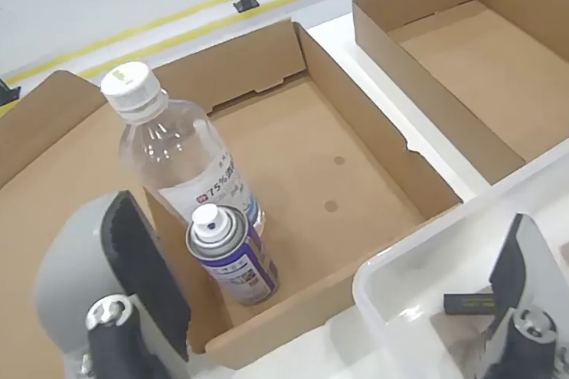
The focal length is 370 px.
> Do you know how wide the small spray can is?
4.2 centimetres
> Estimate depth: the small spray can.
23.7 centimetres
